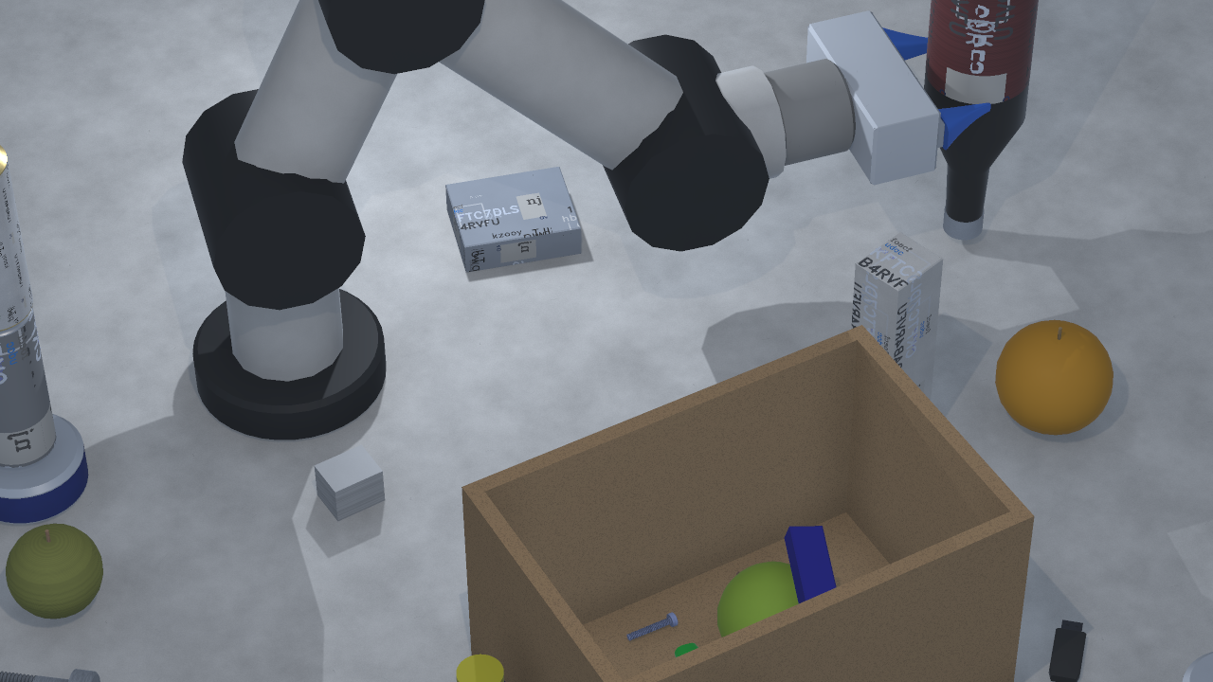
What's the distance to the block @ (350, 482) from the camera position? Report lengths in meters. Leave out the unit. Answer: 2.21
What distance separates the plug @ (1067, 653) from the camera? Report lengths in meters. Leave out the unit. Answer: 2.12
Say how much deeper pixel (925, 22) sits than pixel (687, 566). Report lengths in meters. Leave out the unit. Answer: 0.45
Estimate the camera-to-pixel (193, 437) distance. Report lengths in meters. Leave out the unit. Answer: 2.29
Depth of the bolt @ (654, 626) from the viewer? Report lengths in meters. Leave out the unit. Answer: 2.14
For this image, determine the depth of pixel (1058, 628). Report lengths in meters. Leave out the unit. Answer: 2.14
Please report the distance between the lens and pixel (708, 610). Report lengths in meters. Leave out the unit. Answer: 2.16
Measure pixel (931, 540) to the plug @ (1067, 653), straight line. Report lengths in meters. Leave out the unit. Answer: 0.12
